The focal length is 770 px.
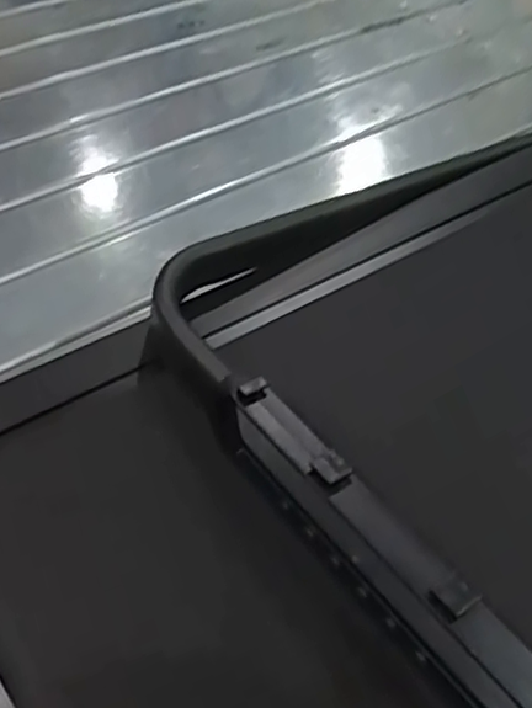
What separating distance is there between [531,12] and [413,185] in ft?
2.25

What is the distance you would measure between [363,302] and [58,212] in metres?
0.35

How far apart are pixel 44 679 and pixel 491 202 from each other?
575 mm

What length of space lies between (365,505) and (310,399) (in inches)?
8.98

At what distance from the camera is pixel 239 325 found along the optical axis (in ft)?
1.95

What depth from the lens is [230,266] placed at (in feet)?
2.03

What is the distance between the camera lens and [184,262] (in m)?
0.58

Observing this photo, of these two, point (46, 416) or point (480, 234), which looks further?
point (480, 234)

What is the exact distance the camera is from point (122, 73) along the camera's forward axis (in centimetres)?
104.2

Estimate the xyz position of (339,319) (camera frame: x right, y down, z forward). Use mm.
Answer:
(59, -27, 638)

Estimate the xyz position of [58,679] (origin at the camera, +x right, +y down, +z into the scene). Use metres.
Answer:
(-0.109, 0.171, 0.391)

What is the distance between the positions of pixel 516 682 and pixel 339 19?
107.5 cm

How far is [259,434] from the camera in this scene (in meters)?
0.46

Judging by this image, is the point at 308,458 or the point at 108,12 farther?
the point at 108,12

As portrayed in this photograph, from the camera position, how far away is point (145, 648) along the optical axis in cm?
40.0

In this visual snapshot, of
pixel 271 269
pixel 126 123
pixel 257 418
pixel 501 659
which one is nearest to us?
pixel 501 659

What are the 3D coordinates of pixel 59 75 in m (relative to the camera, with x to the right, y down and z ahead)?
(-0.271, -0.364, 1.016)

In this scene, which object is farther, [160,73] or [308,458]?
[160,73]

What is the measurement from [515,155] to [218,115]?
41.5 centimetres

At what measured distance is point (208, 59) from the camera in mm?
1109

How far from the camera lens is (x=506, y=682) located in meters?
0.36

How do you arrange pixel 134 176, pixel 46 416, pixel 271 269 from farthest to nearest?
1. pixel 134 176
2. pixel 271 269
3. pixel 46 416

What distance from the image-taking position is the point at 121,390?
540 millimetres
